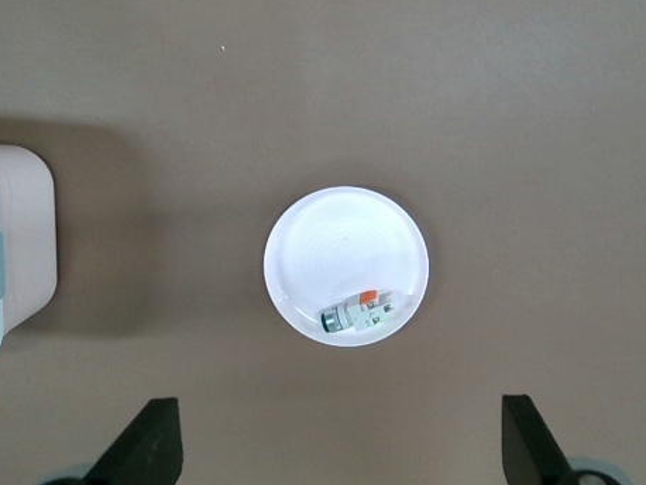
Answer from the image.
**Give me the width of the pink plate at [333, 236], please.**
Probably around 184 mm.

